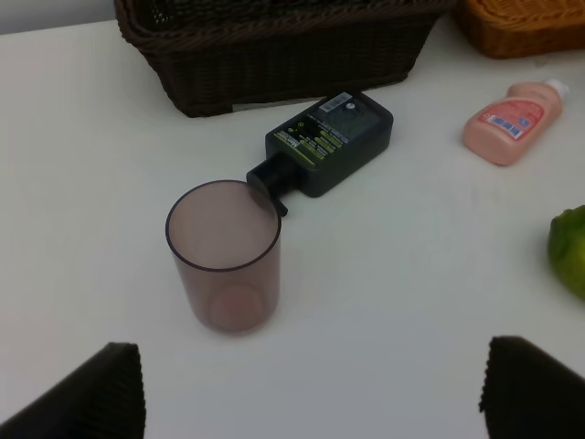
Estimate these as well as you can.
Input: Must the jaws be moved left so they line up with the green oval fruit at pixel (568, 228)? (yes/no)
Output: no
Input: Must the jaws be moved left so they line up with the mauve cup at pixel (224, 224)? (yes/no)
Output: yes
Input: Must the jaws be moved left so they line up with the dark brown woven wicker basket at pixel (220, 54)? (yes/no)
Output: yes
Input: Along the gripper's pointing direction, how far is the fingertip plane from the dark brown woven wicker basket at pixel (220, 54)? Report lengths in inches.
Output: 15.1 inches
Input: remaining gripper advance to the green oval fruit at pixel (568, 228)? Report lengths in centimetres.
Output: 26.3 centimetres
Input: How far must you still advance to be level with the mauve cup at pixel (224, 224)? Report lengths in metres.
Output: 0.244 metres
